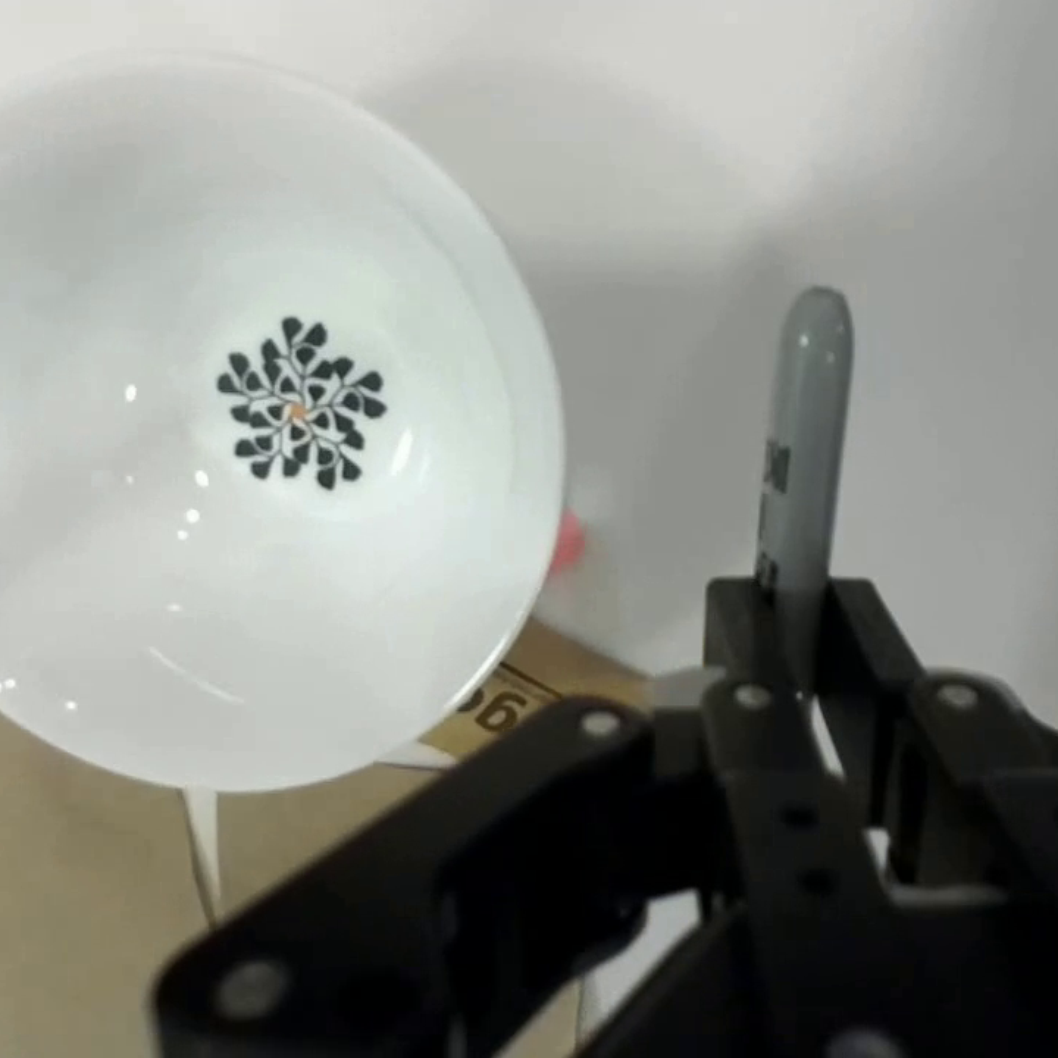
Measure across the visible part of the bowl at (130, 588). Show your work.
Actual size ≈ 14.1 cm
Edges: (23, 134), (397, 746)
Apparent size = √((397 − 23)² + (746 − 134)²) = 717 px
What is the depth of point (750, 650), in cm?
14.3
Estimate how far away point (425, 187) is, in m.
0.200
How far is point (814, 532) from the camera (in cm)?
16.2
